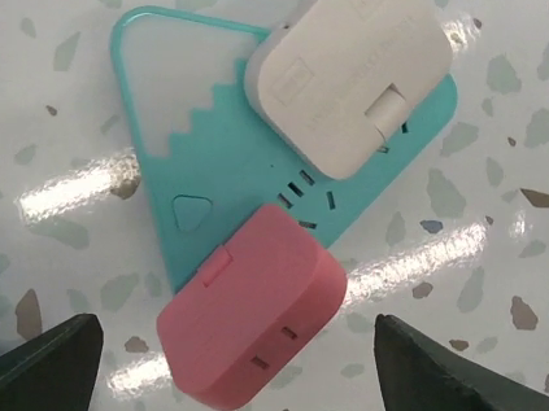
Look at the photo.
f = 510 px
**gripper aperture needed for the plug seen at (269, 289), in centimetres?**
6.4

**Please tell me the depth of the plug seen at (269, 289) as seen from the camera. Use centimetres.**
15.7

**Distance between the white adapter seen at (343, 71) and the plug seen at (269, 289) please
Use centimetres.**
7.6

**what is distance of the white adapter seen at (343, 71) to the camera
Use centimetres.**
16.8

